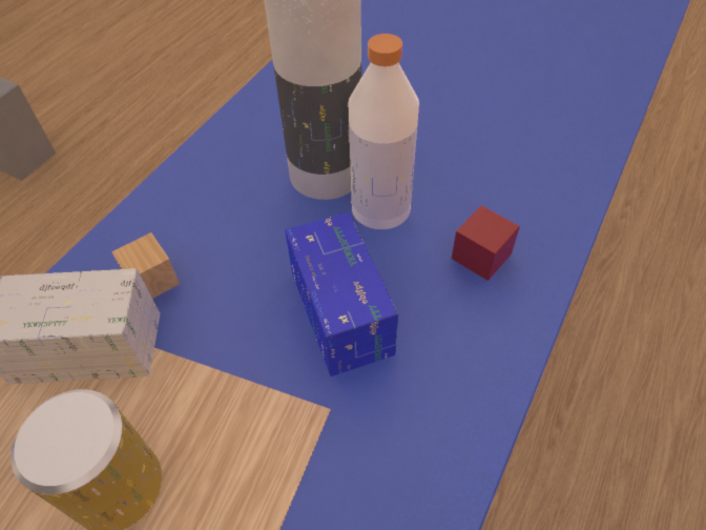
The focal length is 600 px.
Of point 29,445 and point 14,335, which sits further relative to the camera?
point 14,335

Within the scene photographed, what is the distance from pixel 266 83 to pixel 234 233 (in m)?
0.27

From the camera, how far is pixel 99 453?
399mm

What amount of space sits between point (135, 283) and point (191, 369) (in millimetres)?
97

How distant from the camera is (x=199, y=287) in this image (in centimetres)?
61.8

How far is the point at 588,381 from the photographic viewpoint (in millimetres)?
1473

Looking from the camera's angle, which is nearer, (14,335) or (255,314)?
(14,335)

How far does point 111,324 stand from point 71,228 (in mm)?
1477

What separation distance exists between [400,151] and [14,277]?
0.37 meters

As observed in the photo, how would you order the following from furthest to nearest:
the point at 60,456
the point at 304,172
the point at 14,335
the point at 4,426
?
the point at 304,172 → the point at 4,426 → the point at 14,335 → the point at 60,456

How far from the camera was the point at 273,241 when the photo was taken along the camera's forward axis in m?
0.65

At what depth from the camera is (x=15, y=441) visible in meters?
0.41

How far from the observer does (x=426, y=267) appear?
2.059ft

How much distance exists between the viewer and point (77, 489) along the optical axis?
0.39 metres

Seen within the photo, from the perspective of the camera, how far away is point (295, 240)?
0.56 m

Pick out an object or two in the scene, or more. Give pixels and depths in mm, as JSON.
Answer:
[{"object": "cube", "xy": [484, 242], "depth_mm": 587}, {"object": "box", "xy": [66, 326], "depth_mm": 500}, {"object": "bottle", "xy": [382, 138], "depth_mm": 558}]

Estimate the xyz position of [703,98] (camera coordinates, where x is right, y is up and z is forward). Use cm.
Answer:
(125.1, 59.5, 213.0)

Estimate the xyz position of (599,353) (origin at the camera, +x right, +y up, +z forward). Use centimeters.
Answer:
(62.7, -22.6, 151.8)
